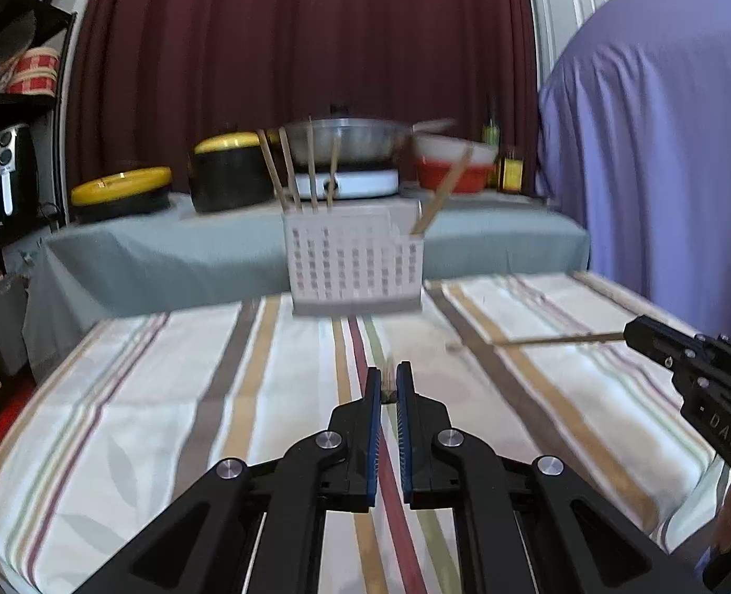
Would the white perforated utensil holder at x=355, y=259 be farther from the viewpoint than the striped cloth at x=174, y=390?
yes
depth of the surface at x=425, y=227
It's roughly 0.40 metres from the lens.
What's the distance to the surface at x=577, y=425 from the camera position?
Looks like 0.23 metres.
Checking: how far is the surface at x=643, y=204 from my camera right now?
0.51 metres, roughly.
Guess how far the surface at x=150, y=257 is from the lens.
I'd say 0.52 metres.
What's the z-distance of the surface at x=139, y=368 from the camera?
0.32 metres, roughly.
